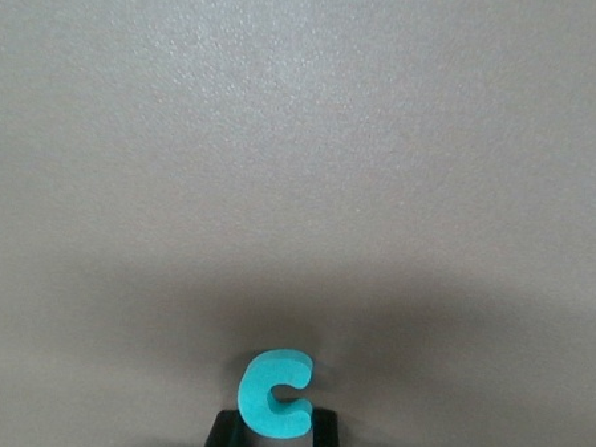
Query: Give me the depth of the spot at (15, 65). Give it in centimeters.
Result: 14.6 centimetres.
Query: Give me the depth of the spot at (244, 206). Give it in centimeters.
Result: 14.8 centimetres.
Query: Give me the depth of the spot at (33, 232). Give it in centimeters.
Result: 15.0 centimetres.
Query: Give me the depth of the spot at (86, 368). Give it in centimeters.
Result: 15.3 centimetres.
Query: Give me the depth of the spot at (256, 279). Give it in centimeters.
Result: 15.0 centimetres.
